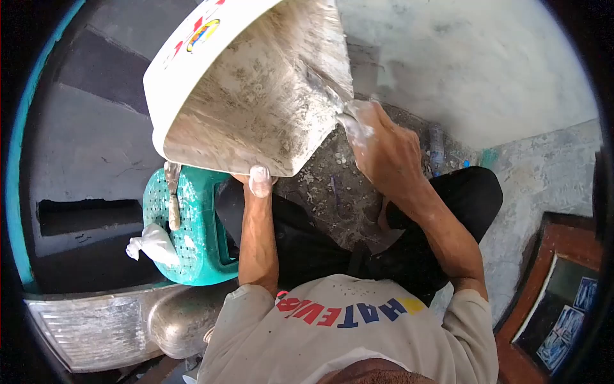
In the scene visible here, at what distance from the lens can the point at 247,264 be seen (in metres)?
0.349

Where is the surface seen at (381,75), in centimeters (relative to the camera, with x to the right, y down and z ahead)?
(26.1, -43.3, 57.8)

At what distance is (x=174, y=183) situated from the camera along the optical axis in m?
0.388

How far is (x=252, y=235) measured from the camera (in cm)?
33.3

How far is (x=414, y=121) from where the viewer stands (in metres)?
0.744

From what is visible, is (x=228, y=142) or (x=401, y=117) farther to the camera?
(x=401, y=117)

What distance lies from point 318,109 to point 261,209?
18.9 centimetres

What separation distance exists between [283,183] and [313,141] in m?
0.533

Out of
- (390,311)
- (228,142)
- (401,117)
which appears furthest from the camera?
(401,117)

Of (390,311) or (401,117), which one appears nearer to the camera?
(390,311)

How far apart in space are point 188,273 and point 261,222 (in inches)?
10.60

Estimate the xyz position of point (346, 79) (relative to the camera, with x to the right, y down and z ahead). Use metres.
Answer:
(0.050, -0.154, 0.226)

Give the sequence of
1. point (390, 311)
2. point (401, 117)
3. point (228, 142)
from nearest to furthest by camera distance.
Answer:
point (228, 142) → point (390, 311) → point (401, 117)

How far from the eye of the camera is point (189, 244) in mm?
389

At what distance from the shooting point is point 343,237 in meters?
0.801

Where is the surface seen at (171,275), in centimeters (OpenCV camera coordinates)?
(-37.4, 21.6, 40.8)

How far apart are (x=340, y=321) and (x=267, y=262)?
0.582 ft

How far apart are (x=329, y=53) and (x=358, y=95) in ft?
2.292

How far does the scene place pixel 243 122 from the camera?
1.020 ft

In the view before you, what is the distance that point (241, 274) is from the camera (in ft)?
1.176

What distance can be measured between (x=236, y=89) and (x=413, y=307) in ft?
1.419

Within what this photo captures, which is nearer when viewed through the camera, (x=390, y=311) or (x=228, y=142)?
(x=228, y=142)

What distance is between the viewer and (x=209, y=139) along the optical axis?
16.3 centimetres
